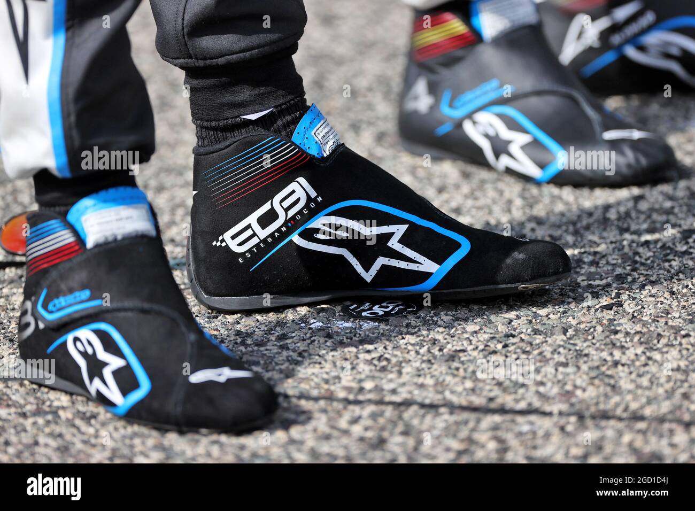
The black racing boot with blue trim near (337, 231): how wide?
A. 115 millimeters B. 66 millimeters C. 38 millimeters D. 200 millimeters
A
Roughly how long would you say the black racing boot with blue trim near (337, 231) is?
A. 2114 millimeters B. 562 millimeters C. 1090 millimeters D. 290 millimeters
D
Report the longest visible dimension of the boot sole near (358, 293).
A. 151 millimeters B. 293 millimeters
B
